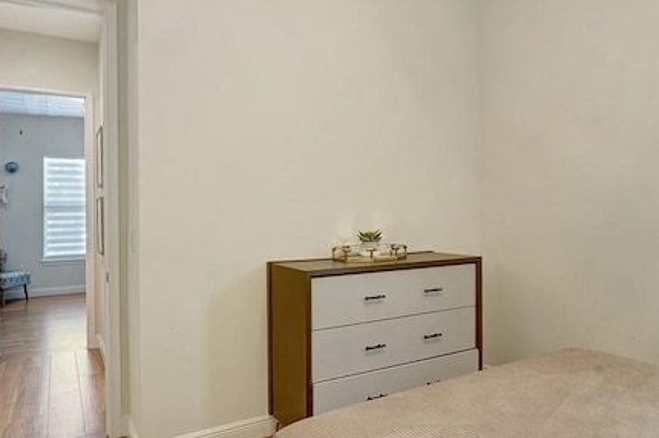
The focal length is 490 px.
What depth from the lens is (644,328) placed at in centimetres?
244

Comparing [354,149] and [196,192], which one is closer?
[196,192]

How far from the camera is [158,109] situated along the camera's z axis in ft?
7.60

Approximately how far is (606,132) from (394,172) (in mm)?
1182

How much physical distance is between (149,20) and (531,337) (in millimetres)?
2798

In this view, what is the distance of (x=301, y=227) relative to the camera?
2.71 m

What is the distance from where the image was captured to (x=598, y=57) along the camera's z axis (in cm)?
264

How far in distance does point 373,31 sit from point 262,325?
185 centimetres

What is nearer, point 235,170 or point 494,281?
point 235,170

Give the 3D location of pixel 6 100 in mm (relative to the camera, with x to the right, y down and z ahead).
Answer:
(-4043, -1487, 6212)

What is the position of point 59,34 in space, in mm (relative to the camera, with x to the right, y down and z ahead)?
(-2233, -1524, 4091)

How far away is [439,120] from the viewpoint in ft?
10.6

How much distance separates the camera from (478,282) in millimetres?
2821

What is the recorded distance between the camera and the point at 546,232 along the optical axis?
116 inches

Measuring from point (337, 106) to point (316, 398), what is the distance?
160 cm

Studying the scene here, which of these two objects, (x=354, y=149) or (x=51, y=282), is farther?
(x=51, y=282)

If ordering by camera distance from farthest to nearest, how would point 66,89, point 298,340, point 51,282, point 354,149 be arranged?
point 51,282, point 66,89, point 354,149, point 298,340

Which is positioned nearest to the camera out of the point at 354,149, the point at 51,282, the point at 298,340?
the point at 298,340

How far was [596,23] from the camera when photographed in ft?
8.68

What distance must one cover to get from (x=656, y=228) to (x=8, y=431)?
3.57 m

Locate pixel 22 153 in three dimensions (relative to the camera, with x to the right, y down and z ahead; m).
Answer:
(-4.41, -0.93, 7.10)

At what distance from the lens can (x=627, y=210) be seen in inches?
99.1

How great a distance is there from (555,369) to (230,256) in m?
1.57
